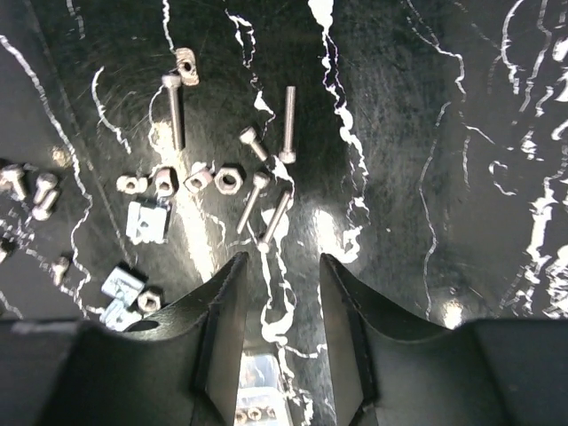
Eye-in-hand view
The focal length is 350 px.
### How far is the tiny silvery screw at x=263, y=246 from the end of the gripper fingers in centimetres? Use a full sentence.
The gap from the gripper tips to the tiny silvery screw at x=263, y=246 is around 4.0 cm.

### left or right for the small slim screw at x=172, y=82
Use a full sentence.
To center on the small slim screw at x=172, y=82, the arm must translate left.

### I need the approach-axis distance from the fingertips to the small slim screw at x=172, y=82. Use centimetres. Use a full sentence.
Measured along the approach axis, the fingertips are short of the small slim screw at x=172, y=82 by 6.6 cm.

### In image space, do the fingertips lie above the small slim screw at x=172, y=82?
No.

